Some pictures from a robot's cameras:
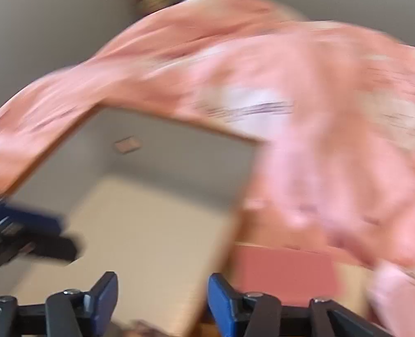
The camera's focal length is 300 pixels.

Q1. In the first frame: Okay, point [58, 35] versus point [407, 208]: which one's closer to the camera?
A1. point [407, 208]

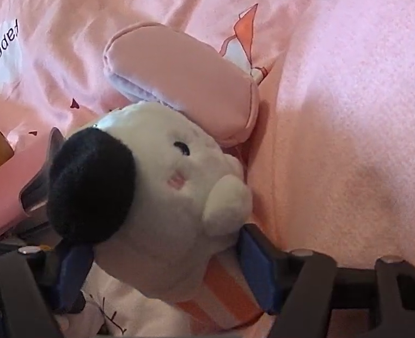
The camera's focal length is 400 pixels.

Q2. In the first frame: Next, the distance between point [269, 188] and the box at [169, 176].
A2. around 146 mm

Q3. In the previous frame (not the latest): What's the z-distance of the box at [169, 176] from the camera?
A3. around 417 mm

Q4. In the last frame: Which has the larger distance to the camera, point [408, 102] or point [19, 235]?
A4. point [19, 235]

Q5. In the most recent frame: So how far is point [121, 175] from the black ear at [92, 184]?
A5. around 9 mm

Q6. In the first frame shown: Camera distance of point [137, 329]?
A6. around 263 mm

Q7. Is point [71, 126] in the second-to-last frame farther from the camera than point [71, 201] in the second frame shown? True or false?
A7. true

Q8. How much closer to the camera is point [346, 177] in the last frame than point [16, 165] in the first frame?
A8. 238 mm

